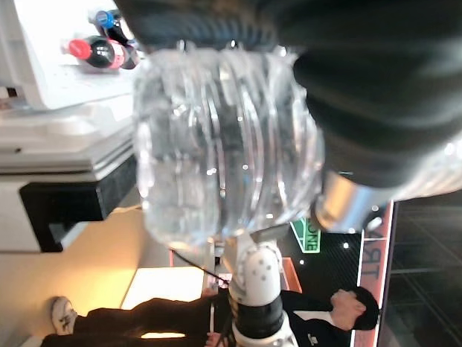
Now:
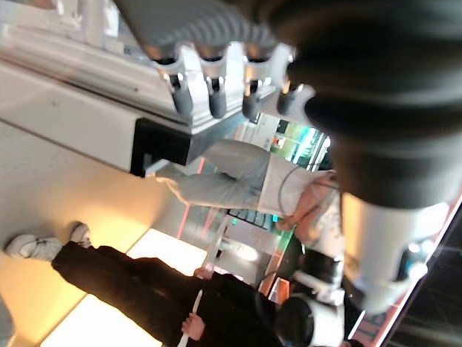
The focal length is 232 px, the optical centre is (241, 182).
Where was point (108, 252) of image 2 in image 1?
[100, 314]
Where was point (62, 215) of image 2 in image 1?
[32, 299]
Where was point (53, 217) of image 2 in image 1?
[24, 305]
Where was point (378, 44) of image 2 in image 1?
on the gripper
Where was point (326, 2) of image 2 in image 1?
on the gripper
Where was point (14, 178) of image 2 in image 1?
out of view
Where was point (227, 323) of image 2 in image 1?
hidden
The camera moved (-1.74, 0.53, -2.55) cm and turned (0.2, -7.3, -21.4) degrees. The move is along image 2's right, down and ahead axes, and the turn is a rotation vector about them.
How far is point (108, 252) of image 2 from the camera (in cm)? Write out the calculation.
In image 1: (100, 314)
Lens distortion: small
Without the rotation = (100, 314) rotated by (-0.2, 7.3, 21.4) degrees = (102, 254)
Disparity in x = 102 − 108 = -6 px, too small to triangulate
Depth ≈ 129.3 cm
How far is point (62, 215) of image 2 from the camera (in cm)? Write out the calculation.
In image 1: (32, 299)
Lens distortion: small
Without the rotation = (32, 299) rotated by (-0.2, 7.3, 21.4) degrees = (55, 217)
Disparity in x = 55 − 62 = -7 px, too small to triangulate
Depth ≈ 116.8 cm
